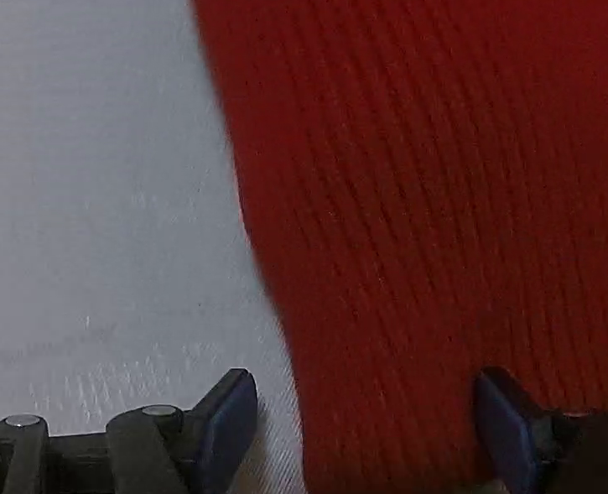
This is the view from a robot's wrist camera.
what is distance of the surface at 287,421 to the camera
About 7.5 inches.

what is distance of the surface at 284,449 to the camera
About 7.4 inches.

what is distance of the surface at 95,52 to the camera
About 9.4 inches.

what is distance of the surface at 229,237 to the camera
About 8.4 inches.

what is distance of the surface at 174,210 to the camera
About 8.5 inches.

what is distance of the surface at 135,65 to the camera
About 9.3 inches.

